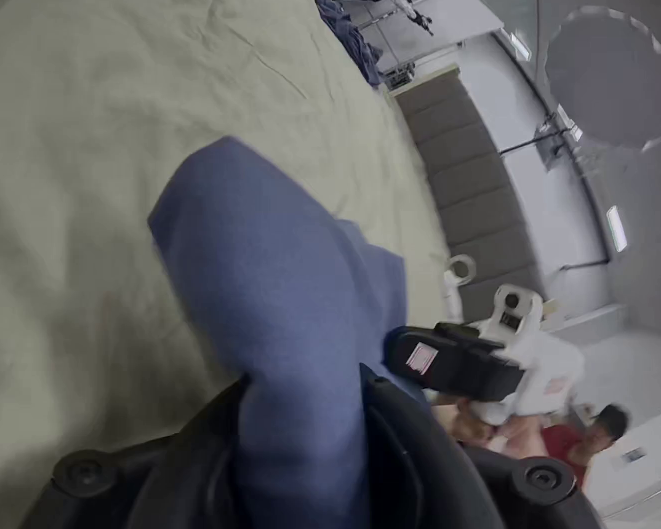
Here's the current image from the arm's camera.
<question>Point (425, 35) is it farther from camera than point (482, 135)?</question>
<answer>Yes.</answer>
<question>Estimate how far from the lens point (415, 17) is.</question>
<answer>2.27 m.</answer>
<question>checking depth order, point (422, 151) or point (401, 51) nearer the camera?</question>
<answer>Point (422, 151).</answer>
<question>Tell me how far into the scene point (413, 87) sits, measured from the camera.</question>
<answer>1.19 m.</answer>
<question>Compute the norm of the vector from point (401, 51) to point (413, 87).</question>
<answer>1.84 m.</answer>
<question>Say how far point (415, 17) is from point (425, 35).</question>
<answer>0.39 m.</answer>
